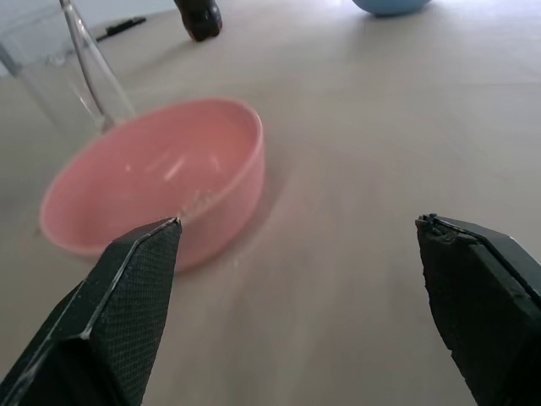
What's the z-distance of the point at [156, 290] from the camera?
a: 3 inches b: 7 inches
a: 3 inches
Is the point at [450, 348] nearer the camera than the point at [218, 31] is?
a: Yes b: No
a: Yes
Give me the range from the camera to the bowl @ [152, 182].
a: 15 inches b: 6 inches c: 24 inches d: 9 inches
d: 9 inches
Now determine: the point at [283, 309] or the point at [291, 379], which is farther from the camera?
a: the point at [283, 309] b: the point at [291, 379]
a: the point at [283, 309]
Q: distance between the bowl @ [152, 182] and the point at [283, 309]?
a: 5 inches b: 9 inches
a: 5 inches
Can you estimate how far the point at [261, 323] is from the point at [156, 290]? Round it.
3 inches
